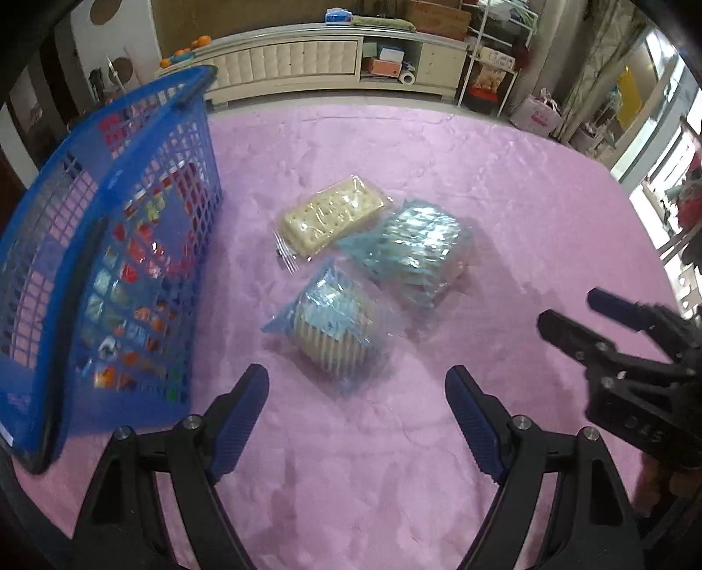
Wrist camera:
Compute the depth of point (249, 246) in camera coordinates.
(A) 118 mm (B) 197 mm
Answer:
B
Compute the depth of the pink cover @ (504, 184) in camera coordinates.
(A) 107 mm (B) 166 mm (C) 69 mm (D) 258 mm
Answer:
D
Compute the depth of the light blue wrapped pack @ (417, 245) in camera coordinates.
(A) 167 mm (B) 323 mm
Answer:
A
